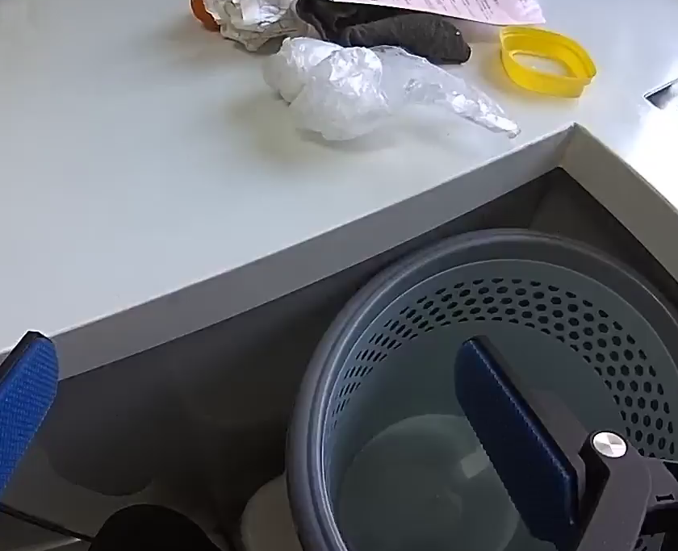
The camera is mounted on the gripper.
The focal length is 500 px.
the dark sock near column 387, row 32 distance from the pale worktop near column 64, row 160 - 0.21 metres.
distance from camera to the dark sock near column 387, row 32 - 0.29 metres.
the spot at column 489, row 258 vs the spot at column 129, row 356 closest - The spot at column 129, row 356.
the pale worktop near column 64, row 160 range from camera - 0.24 metres.
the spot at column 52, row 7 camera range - 0.38 metres.
